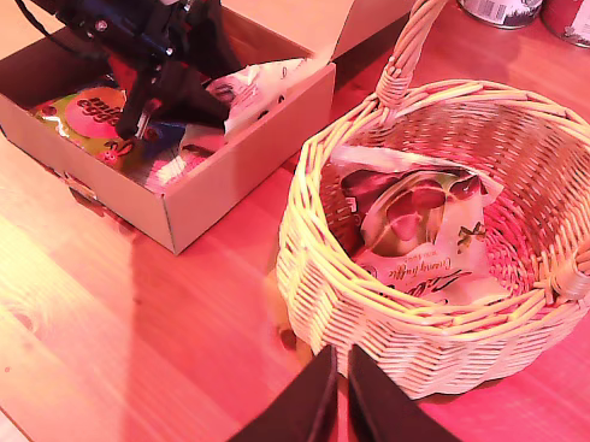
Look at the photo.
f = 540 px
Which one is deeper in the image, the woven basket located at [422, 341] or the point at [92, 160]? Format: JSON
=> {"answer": "point at [92, 160]"}
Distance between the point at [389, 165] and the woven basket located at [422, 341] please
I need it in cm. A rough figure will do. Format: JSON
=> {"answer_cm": 13}
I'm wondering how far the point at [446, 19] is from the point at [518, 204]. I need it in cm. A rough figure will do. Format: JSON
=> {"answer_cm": 31}
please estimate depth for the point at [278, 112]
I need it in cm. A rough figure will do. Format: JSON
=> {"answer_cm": 42}
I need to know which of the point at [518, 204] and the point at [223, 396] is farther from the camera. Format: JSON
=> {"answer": "point at [518, 204]"}
